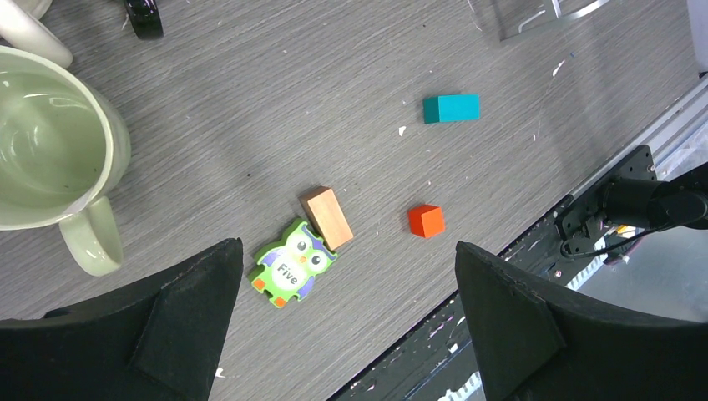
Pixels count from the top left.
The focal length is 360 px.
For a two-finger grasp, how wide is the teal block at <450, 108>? That'd be about 27 mm.
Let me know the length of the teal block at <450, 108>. I make the teal block at <450, 108> about 58 mm.
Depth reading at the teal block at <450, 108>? Estimated at 347 mm.
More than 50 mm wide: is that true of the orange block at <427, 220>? No.
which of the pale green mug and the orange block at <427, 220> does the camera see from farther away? The orange block is more distant.
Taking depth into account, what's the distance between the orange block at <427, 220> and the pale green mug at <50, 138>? That's roughly 308 mm.
